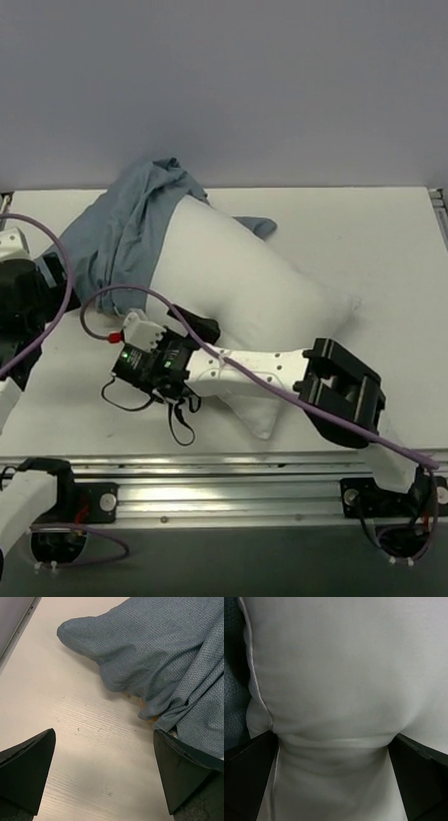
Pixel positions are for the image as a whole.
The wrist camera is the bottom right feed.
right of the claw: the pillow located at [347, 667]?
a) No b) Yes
b)
